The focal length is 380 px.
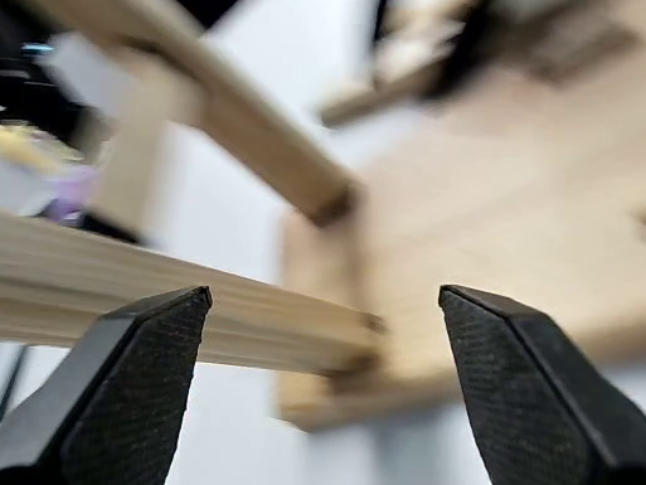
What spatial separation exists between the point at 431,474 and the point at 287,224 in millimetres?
170

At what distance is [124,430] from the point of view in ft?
0.192

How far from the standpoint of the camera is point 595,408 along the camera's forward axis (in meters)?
0.053

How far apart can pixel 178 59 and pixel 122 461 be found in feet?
0.569

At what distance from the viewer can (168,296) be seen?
0.281 feet

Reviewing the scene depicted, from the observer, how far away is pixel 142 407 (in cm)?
6.4

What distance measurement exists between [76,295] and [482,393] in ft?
0.328

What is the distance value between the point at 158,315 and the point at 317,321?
8.3 centimetres

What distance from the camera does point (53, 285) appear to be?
0.093 meters

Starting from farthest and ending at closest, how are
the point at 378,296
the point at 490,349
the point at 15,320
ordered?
the point at 378,296 > the point at 15,320 > the point at 490,349

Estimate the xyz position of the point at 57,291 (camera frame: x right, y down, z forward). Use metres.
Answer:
(-0.067, 0.012, 0.094)

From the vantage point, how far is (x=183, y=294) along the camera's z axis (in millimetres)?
86

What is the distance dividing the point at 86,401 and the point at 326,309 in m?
0.110

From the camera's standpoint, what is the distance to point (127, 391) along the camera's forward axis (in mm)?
60

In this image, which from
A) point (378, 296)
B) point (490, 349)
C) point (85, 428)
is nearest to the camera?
point (85, 428)

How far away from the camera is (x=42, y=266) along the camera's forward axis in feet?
0.305

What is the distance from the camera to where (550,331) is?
6.6 cm

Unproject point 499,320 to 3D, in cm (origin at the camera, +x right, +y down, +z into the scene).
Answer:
(3.2, 1.4, 7.0)

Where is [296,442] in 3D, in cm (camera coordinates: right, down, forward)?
(-1.4, 10.4, 19.1)

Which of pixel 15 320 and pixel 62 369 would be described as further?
pixel 15 320

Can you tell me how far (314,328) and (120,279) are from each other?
71mm

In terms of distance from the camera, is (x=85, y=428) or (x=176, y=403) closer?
(x=85, y=428)

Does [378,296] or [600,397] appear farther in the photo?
[378,296]
